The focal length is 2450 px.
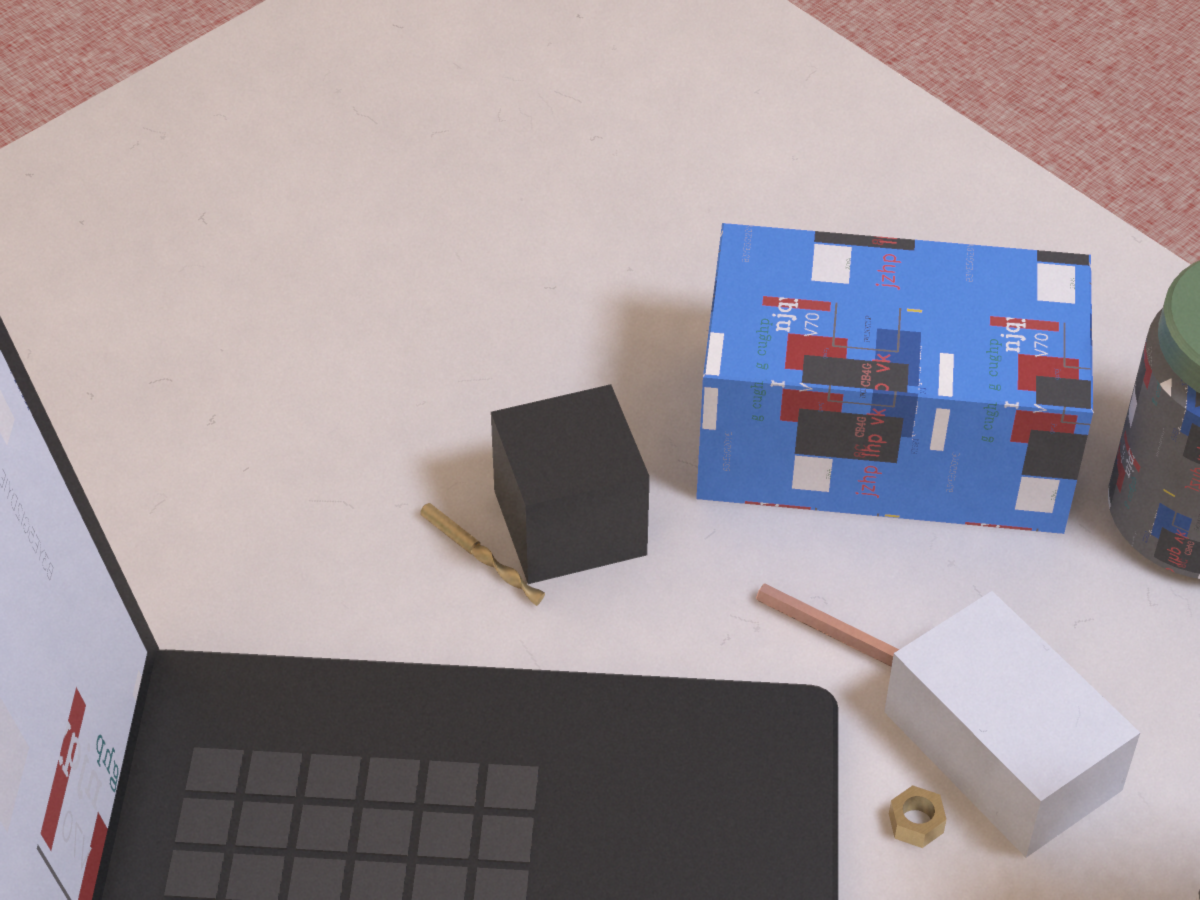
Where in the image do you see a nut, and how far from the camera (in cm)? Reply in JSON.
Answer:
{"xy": [921, 804], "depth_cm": 78.6}

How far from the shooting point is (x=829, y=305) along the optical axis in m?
0.842

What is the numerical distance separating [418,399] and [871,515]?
172mm

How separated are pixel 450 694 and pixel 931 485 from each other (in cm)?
18.3

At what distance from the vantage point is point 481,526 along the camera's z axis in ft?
2.833

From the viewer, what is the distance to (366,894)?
75.4 centimetres

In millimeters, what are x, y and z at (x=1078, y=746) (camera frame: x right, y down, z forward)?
(149, 92, 765)

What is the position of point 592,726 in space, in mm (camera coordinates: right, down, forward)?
(-2, 90, 795)

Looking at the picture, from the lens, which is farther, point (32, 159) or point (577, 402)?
point (32, 159)

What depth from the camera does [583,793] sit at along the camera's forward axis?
0.779 meters

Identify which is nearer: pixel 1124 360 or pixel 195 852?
pixel 195 852

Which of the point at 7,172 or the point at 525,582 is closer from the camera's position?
the point at 525,582

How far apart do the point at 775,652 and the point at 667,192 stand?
225 millimetres

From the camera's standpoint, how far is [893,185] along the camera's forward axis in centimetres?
97.6

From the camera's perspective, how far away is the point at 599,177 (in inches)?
38.51

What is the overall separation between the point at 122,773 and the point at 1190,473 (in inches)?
14.14

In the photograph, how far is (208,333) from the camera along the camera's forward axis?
923 mm

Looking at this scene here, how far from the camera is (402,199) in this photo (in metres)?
0.970
